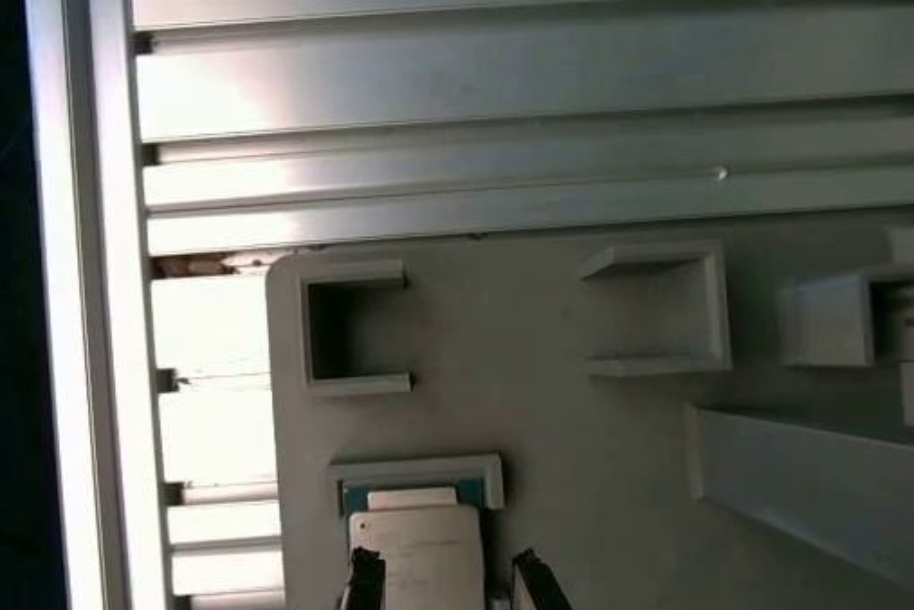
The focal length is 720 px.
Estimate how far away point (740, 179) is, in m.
0.252
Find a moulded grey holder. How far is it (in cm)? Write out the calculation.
Pixel: (675, 280)
Opposite edges: (648, 244), (658, 373)
Apparent size = √((658 - 648)² + (373 - 244)²) = 129 px
True size ≈ 3.8 cm
Distance = focal length · true size / apparent size = 720 · 3.8 / 129 = 21.2 cm
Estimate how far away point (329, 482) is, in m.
0.233
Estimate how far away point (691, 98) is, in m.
0.251
